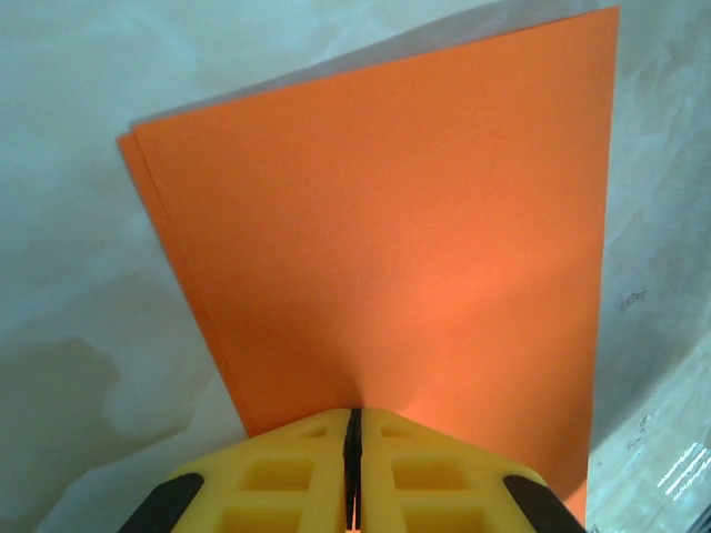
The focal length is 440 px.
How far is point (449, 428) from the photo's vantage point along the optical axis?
0.110 meters

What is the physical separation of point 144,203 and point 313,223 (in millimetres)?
27

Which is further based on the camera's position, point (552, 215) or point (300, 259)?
point (552, 215)

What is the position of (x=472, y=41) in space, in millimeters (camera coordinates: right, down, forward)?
(23, -42, 80)

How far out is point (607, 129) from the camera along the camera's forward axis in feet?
0.354

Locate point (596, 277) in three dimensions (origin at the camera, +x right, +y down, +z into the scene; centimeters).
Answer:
(7.1, 0.2, 12.5)

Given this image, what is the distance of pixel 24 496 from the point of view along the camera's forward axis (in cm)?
6.4

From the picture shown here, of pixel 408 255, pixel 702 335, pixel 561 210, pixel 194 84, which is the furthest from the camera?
pixel 702 335

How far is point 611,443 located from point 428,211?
0.465 ft

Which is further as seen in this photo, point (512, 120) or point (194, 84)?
point (512, 120)

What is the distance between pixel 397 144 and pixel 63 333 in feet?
0.198

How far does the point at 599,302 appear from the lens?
0.130 metres

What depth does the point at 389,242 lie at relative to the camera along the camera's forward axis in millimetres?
84

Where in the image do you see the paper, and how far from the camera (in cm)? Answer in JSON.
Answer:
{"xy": [389, 222], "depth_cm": 8.3}

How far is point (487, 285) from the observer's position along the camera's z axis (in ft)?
0.334

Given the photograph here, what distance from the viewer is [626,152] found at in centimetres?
11.5

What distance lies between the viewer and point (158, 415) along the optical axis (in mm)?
71
